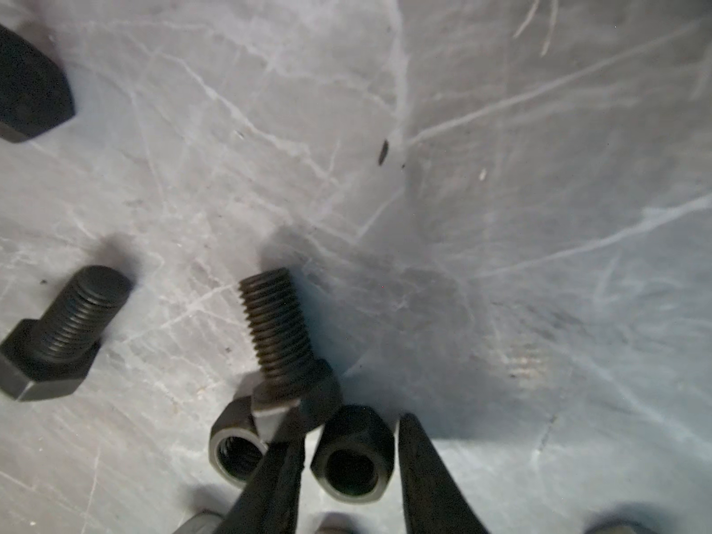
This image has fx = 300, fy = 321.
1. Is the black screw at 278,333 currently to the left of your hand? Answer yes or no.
Yes
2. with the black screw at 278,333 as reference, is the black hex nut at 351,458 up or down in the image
down
